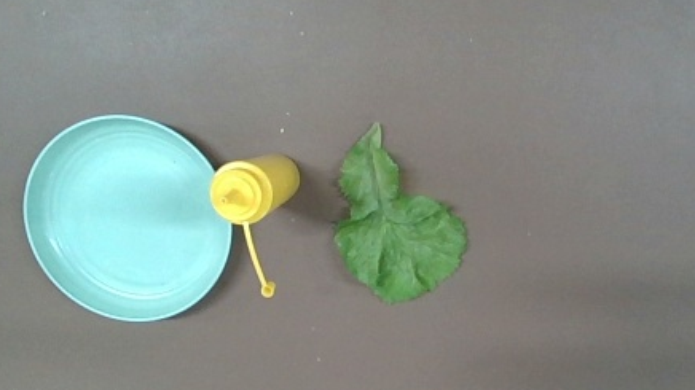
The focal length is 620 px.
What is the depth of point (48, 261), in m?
0.59
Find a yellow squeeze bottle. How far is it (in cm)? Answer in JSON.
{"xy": [251, 188], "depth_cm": 44.6}
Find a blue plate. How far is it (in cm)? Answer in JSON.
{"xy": [126, 233], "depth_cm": 60.4}
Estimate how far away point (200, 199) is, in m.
0.59
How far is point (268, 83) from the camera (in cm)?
57.5
